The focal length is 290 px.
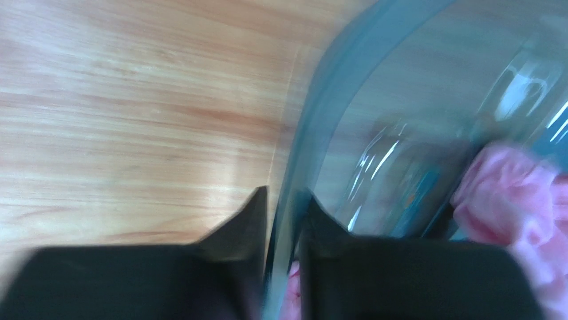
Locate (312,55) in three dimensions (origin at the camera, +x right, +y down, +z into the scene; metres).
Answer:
(0.016, -0.052, 0.145)

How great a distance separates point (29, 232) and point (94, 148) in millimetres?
74

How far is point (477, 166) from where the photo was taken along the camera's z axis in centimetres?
21.7

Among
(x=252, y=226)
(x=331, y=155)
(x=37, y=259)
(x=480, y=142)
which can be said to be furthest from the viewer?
(x=480, y=142)

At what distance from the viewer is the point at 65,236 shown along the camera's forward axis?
0.571 ft

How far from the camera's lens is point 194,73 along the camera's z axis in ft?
0.446

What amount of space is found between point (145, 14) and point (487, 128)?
22.7 cm

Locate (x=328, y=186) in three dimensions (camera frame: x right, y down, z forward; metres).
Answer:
(0.034, 0.019, 0.202)

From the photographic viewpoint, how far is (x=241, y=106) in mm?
152

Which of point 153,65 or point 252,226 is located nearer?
point 252,226

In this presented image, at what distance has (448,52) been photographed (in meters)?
0.161

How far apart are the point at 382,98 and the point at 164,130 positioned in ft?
0.408

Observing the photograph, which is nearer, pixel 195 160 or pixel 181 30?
pixel 181 30

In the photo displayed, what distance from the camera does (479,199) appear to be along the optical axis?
21.5 cm

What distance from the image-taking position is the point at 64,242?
17.7 cm

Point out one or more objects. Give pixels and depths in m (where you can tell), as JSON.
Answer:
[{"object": "pink t-shirt", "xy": [513, 193]}, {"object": "plastic tub", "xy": [346, 86], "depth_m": 0.159}]

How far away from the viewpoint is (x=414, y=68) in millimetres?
162

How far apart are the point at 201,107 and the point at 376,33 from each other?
97 mm
